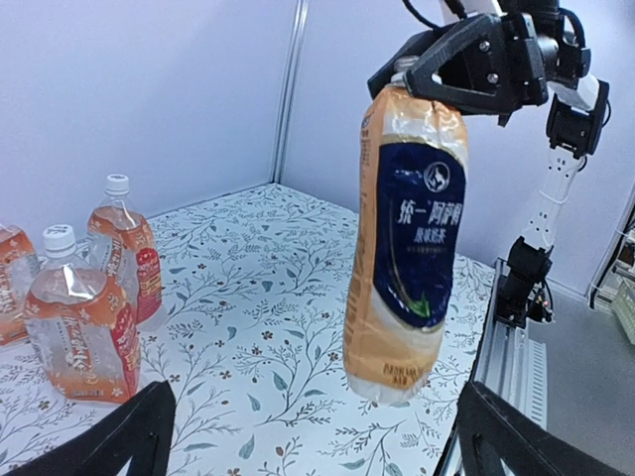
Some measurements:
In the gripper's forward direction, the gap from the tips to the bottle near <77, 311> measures 4.8 inches.
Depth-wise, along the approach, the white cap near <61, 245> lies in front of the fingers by 5.4 inches.
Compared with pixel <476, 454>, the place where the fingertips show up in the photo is higher.
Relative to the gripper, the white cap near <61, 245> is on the left.
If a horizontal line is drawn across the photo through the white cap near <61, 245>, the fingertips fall below it.
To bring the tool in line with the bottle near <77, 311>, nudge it left.
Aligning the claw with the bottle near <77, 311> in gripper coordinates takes 8.1 inches left and 3.0 inches down.
